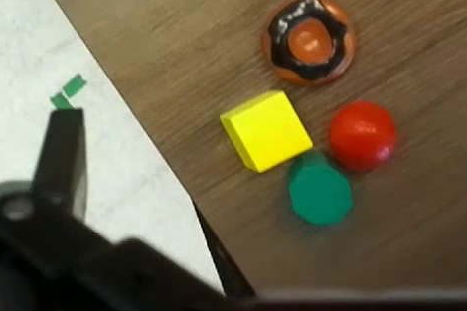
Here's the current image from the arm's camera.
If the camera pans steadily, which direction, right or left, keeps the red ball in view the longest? right
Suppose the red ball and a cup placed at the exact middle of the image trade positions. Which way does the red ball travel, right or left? left
